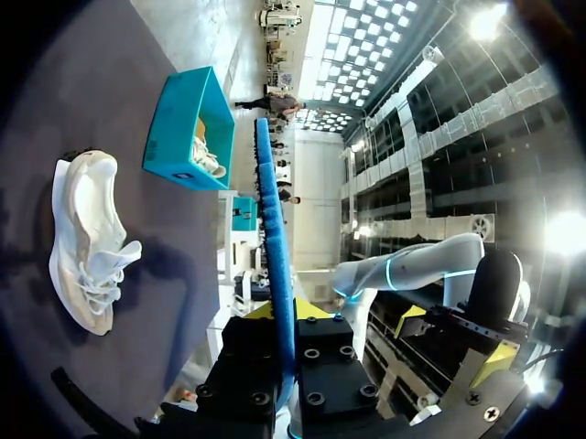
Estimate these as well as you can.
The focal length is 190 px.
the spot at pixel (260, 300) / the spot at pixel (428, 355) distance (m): 5.33
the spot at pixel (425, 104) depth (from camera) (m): 4.54
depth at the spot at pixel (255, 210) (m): 1.73
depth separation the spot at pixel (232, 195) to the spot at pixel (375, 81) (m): 4.73
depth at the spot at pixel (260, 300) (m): 4.19
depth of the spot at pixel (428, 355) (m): 3.69
